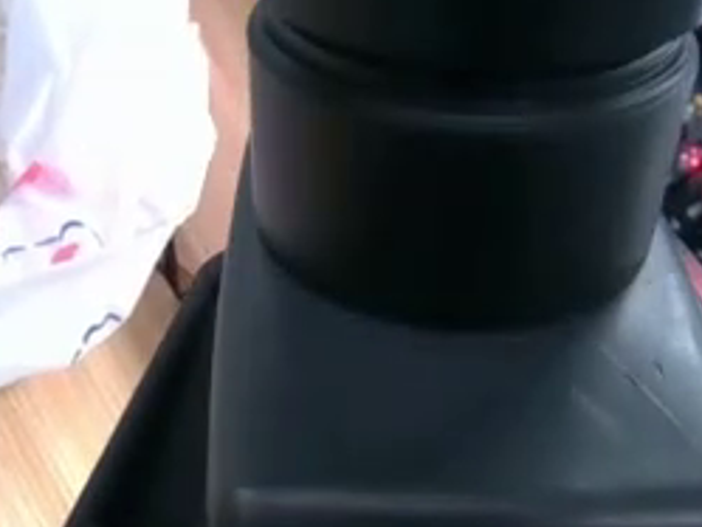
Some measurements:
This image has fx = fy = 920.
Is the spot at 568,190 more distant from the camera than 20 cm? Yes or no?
No.
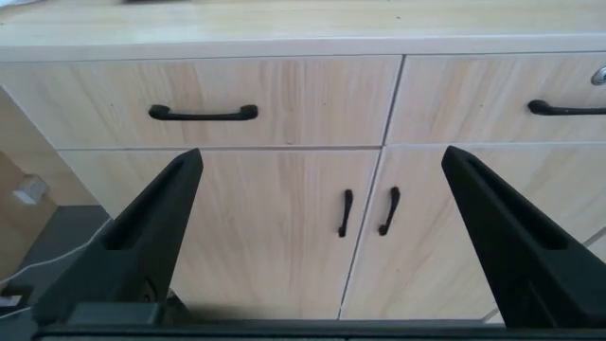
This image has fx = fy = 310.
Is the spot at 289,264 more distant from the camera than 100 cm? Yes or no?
No.
